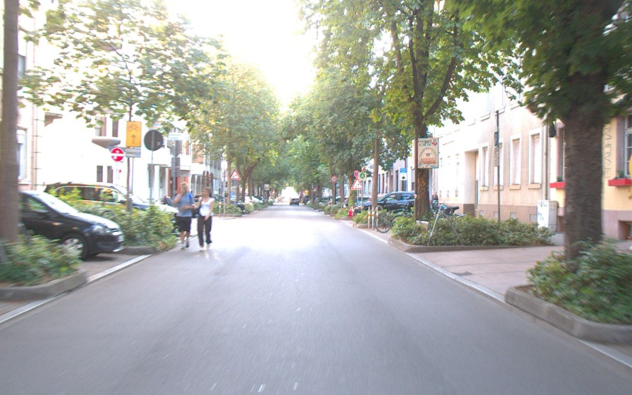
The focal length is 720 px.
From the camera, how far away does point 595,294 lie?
8114mm

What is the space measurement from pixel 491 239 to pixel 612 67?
1050 centimetres

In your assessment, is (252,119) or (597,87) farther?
(252,119)

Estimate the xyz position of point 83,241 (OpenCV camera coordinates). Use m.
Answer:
(-4.97, 0.90, 15.67)

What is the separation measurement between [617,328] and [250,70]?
43107mm

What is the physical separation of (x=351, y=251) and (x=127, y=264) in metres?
6.62

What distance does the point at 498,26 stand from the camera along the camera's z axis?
10.2 metres

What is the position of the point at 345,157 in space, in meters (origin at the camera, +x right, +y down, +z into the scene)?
(1.89, -2.45, 45.82)

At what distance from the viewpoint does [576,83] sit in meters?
9.37

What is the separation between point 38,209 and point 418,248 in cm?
946

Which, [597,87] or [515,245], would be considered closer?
[597,87]

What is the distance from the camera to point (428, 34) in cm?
2302

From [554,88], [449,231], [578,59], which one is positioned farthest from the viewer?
[449,231]

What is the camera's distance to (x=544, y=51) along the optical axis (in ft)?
31.4

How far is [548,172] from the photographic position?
1069 inches

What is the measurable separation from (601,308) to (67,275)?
7.99 m

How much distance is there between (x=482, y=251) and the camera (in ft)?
61.7

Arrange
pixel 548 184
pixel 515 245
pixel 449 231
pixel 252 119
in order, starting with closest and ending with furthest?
pixel 515 245 → pixel 449 231 → pixel 548 184 → pixel 252 119

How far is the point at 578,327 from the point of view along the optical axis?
794cm

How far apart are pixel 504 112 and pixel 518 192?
417 centimetres

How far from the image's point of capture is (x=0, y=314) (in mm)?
9352

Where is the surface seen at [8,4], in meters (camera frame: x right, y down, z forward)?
(-4.66, -2.80, 11.10)

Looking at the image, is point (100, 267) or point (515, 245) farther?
point (515, 245)
